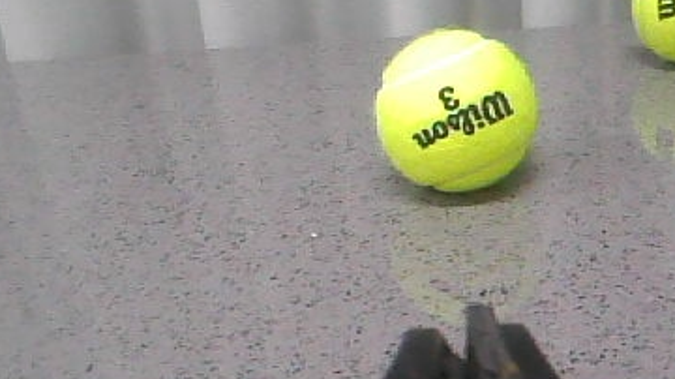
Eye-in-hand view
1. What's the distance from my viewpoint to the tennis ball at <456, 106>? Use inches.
14.0 inches
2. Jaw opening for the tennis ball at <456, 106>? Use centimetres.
6.5 centimetres
